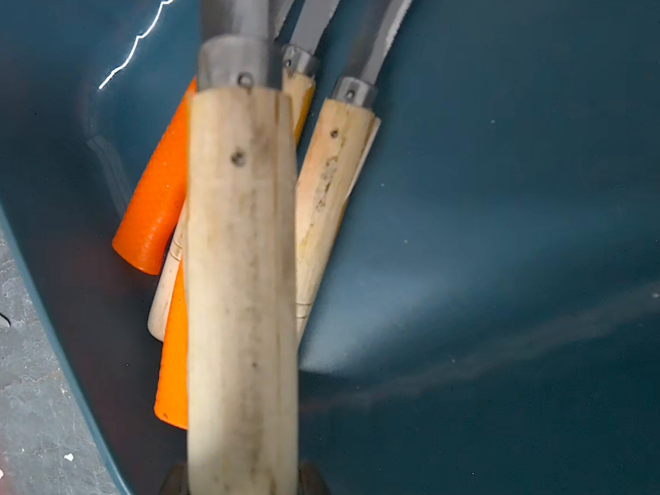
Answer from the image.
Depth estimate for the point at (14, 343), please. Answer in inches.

10.9 in

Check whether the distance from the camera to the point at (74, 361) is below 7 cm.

no

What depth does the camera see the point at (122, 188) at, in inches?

8.1 in

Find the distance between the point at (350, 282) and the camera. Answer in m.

0.181 m

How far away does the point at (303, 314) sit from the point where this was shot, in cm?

17.2 cm

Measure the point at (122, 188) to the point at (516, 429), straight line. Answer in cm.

20.6 cm

